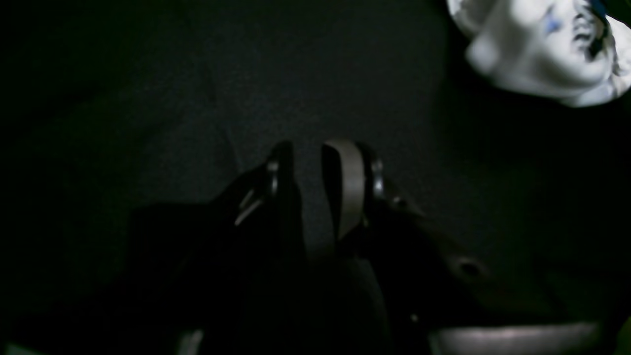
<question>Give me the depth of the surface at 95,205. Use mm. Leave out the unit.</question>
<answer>151</answer>
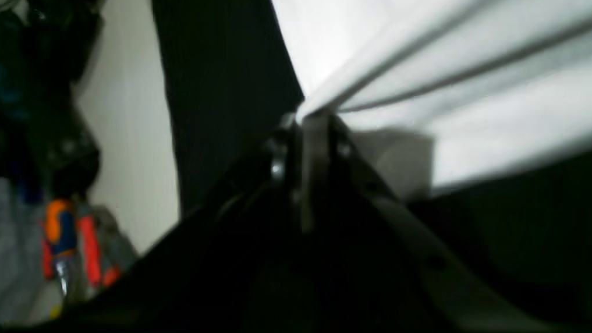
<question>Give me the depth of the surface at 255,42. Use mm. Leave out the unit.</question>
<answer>232</answer>
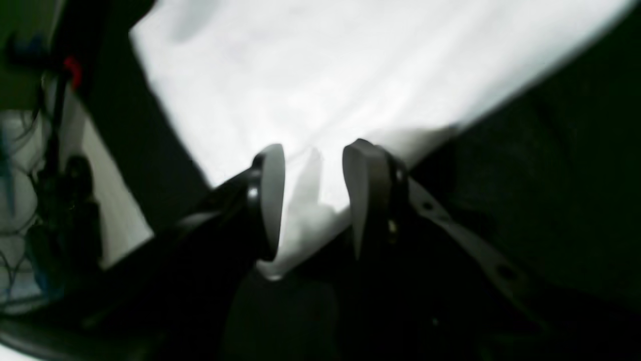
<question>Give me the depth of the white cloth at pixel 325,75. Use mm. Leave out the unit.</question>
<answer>163</answer>
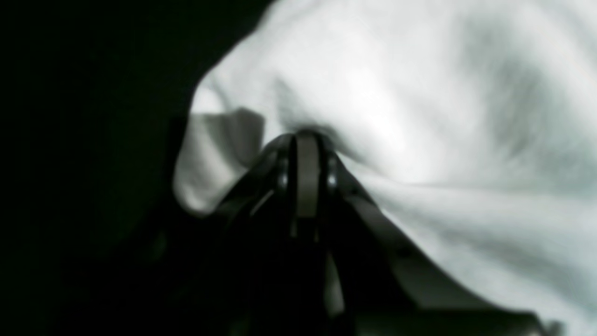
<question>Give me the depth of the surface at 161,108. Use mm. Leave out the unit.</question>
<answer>142</answer>
